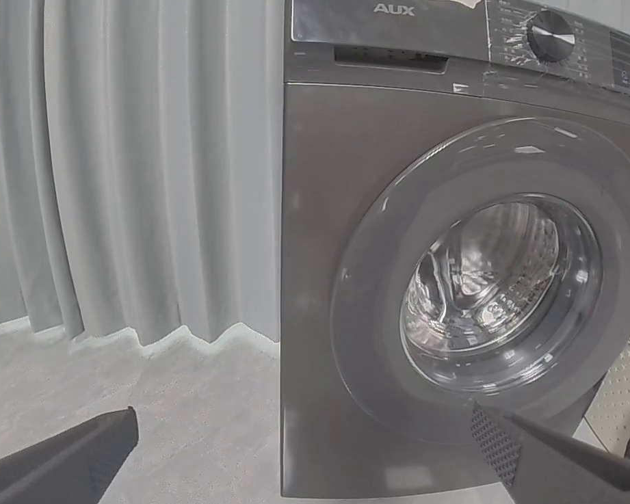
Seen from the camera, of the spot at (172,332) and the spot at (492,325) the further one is the spot at (172,332).
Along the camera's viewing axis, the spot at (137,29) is 0.735 meters out.
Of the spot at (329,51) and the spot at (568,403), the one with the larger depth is the spot at (568,403).
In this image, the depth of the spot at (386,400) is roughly 0.482 meters.
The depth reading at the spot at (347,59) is 0.338 meters.
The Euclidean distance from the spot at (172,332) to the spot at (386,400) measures 0.816 meters.
